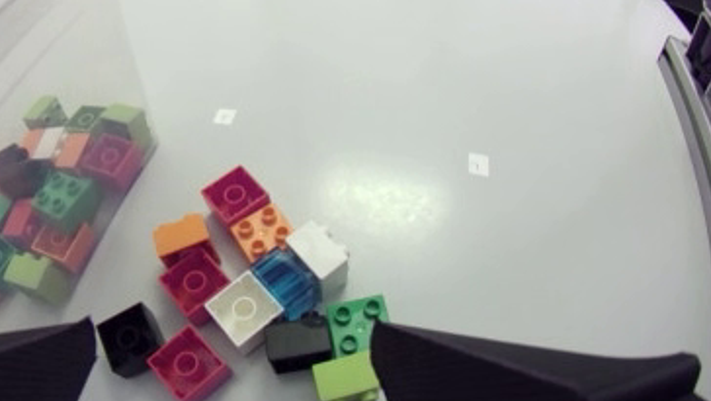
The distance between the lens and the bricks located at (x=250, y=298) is 22.8 centimetres.
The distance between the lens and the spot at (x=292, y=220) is 28.1 centimetres.
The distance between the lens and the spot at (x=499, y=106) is 34.6 centimetres.
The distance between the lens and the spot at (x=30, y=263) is 19.2 centimetres.
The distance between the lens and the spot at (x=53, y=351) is 6.8 centimetres.
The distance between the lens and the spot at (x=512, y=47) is 39.3 centimetres.
